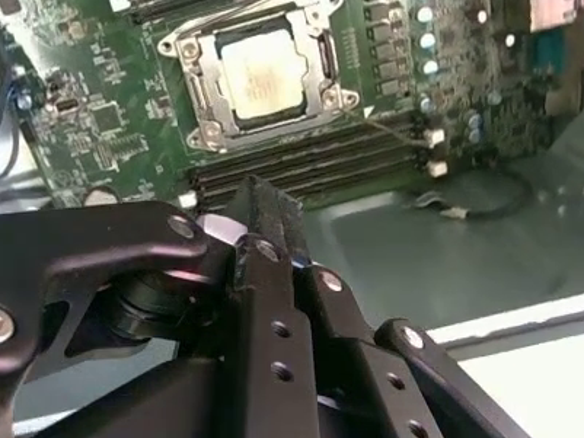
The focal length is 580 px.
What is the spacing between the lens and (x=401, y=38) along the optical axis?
1.101ft

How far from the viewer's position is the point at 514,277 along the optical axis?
0.274 metres

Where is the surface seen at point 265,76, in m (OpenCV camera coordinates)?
(-0.015, -0.080, 0.326)

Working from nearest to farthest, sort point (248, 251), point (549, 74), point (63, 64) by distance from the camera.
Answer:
point (248, 251)
point (63, 64)
point (549, 74)

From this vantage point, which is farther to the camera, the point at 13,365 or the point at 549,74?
the point at 549,74

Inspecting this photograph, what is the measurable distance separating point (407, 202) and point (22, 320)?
31.6 cm

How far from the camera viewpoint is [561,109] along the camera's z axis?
13.38 inches

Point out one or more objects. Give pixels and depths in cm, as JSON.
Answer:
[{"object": "cpu", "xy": [267, 83], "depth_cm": 32.8}]

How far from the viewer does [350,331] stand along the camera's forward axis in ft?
0.363

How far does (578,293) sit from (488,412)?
16.2 centimetres

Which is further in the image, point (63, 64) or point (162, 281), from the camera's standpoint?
point (63, 64)

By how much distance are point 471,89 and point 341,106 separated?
77mm

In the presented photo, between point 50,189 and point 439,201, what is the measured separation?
0.237 m

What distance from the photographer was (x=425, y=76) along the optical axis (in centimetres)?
34.7

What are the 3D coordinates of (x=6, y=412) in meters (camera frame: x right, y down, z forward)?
(-0.035, 0.024, 0.067)

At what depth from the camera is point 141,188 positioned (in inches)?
13.88

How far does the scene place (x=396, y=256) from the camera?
1.028ft

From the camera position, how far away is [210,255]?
119 mm
